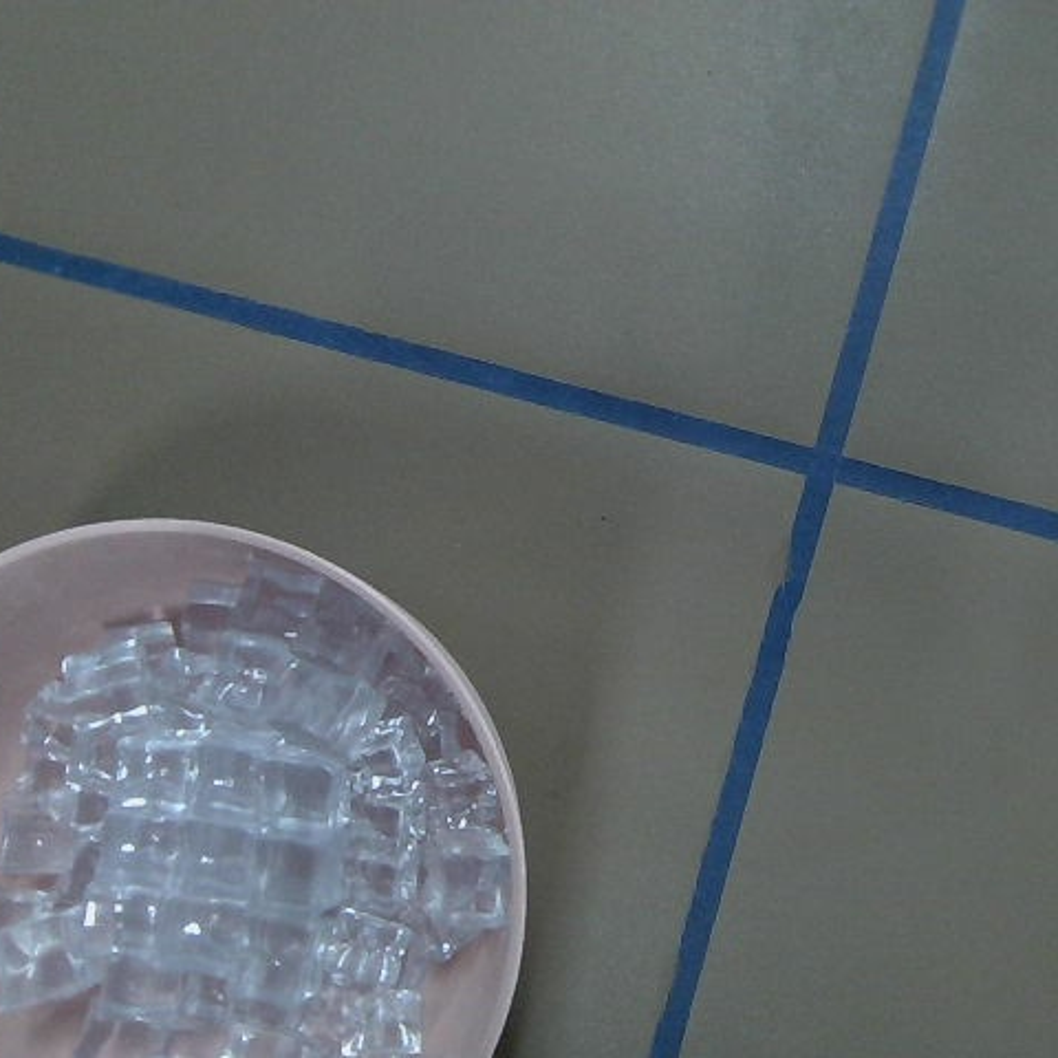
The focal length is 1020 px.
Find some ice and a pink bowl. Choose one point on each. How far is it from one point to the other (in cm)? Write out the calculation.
Ice: at (38, 968), depth ≈ 30.5 cm
Pink bowl: at (42, 600), depth ≈ 30.2 cm
Offset in the image plane ≈ 11.1 cm
Depth offset = 30.5 - 30.2 = 0.3 cm
Distance = √(offset in the image plane² + depth offset²) = √(11.1² + 0.3²) = 11.1 cm
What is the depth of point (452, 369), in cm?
37.0
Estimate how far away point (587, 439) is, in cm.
36.9
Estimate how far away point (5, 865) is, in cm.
31.5
